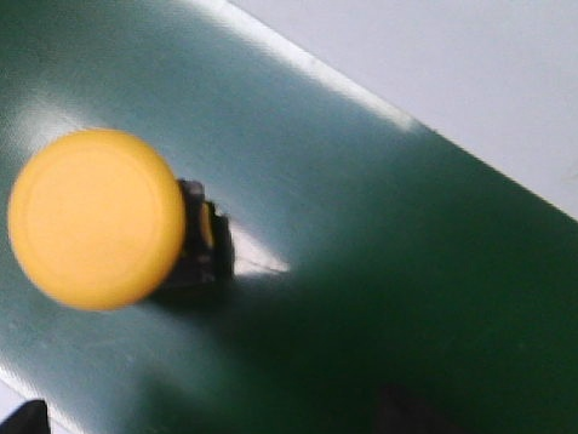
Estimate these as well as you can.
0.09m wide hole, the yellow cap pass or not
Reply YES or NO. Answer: YES.
